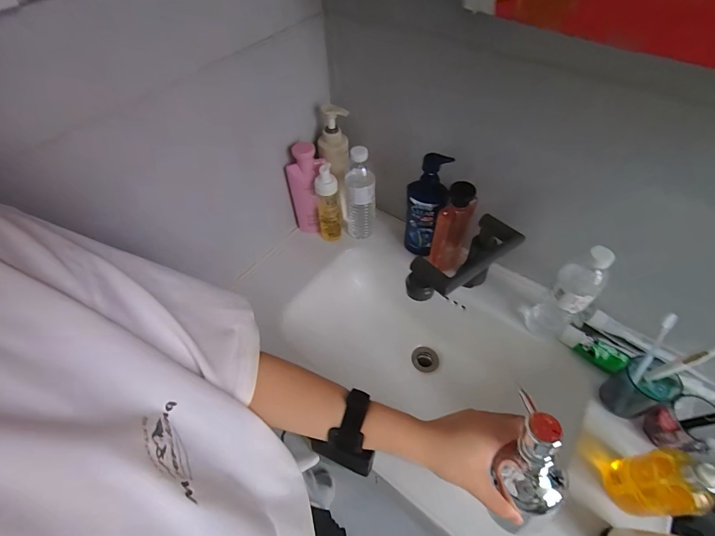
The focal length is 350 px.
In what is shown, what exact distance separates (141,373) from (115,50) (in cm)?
40.1

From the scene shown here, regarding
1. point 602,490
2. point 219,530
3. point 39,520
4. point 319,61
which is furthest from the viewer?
point 319,61

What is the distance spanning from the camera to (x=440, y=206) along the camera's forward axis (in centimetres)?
64.9

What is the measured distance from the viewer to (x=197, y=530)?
0.22 m

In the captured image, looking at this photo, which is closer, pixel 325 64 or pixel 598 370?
pixel 598 370

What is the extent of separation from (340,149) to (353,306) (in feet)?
1.12

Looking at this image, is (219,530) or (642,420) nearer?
(219,530)

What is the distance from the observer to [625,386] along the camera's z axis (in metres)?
0.54

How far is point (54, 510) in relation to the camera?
0.16 m

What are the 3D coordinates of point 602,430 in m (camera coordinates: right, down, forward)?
(0.383, 0.254, 0.546)

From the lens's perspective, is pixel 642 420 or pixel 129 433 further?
pixel 642 420

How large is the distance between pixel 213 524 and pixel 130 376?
0.377ft

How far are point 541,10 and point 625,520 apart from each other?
631 millimetres

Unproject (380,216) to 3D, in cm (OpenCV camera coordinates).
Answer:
(5.8, -13.2, 88.8)

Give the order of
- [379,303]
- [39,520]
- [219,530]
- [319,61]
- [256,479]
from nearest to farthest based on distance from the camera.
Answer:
[39,520]
[219,530]
[256,479]
[319,61]
[379,303]

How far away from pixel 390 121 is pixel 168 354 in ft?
2.11

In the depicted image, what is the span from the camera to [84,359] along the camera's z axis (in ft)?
0.66

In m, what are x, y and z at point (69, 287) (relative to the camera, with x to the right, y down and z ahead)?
(-0.165, 0.011, 0.200)

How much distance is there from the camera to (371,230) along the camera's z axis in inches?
32.39

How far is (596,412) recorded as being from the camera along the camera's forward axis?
56.4 cm

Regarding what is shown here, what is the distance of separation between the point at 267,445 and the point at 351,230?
0.56 meters

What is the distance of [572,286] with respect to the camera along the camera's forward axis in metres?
0.53

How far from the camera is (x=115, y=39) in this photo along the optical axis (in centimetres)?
40.5
